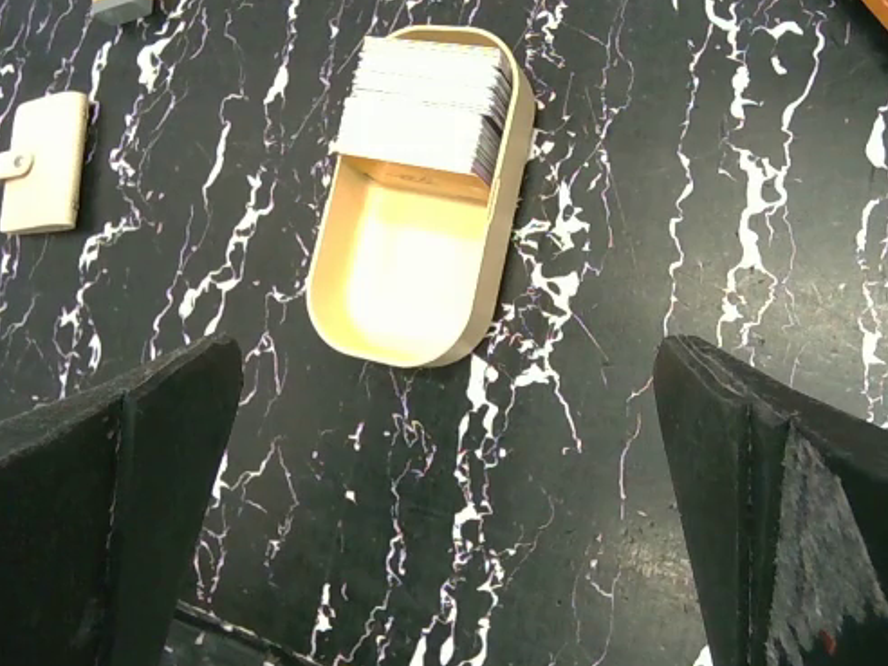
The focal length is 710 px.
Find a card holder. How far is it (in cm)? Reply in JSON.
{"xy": [46, 163], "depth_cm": 53.3}
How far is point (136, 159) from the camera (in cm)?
52.2
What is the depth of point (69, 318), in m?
0.520
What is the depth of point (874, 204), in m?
0.343
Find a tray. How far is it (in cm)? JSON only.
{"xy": [403, 278], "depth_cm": 42.1}
